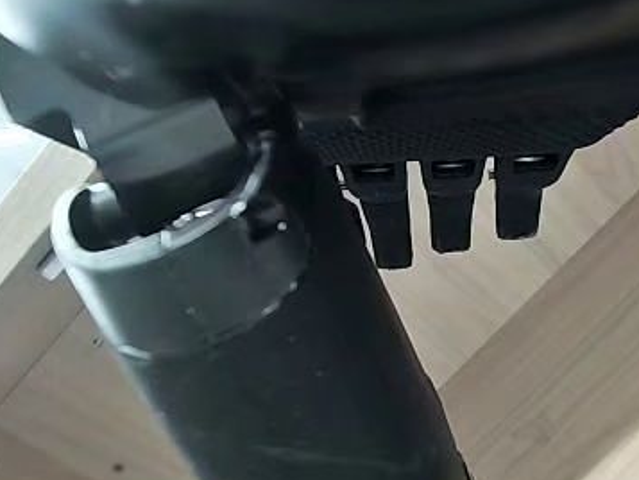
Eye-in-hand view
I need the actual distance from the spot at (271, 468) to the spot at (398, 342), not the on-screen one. ~2.1 cm.
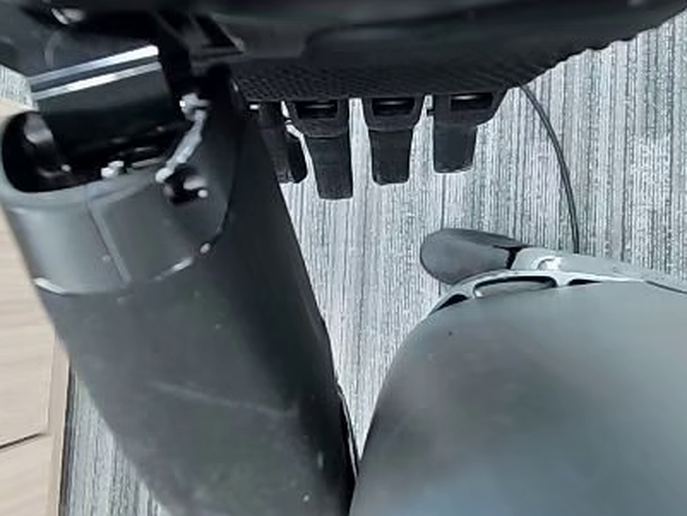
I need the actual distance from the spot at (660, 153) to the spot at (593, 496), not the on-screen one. ~56.6 cm.
